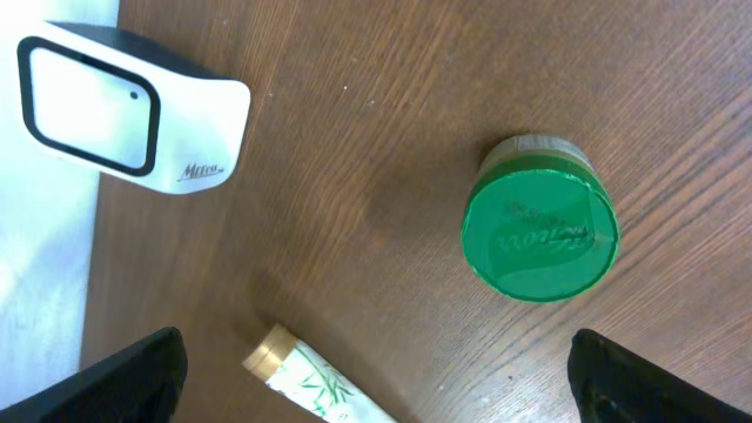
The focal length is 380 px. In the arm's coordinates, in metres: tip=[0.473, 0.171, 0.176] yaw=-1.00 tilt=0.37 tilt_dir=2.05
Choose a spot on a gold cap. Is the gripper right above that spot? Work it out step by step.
Gold cap: pixel (262, 363)
Going straight down, the gripper lands at: (472, 165)
Gap right in the picture ≈ -0.151 m
Gap up in the picture ≈ -0.178 m
Picture right, in the arm's axes = (cos(yaw), sin(yaw)) = (cos(-1.00), sin(-1.00)) = (0.540, -0.841)
Picture up, in the arm's axes = (-sin(yaw), cos(yaw)) = (0.841, 0.540)
Move = gap right × picture right + gap up × picture up = -0.151 × (0.540, -0.841) + (-0.178) × (0.841, 0.540) = (-0.231, 0.031) m
New position = tip + move = (0.473, 0.171) + (-0.231, 0.031) = (0.242, 0.202) m
Distance to move = √((-0.231)² + 0.031²) = 0.233 m
Lined up (within 0.02 m)? 0.233 ≥ 0.02, so no
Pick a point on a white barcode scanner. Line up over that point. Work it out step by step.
White barcode scanner: pixel (123, 109)
Going straight down, the gripper lands at: (472, 165)
Gap right in the picture ≈ -0.213 m
Gap up in the picture ≈ 0.035 m
Picture right, in the arm's axes = (cos(yaw), sin(yaw)) = (cos(-1.00), sin(-1.00)) = (0.540, -0.841)
Picture up, in the arm's axes = (-sin(yaw), cos(yaw)) = (0.841, 0.540)
Move = gap right × picture right + gap up × picture up = -0.213 × (0.540, -0.841) + 0.035 × (0.841, 0.540) = (-0.086, 0.198) m
New position = tip + move = (0.473, 0.171) + (-0.086, 0.198) = (0.387, 0.369) m
Distance to move = √((-0.086)² + 0.198²) = 0.216 m
Lined up before the move (within 0.02 m)? 0.216 ≥ 0.02, so no
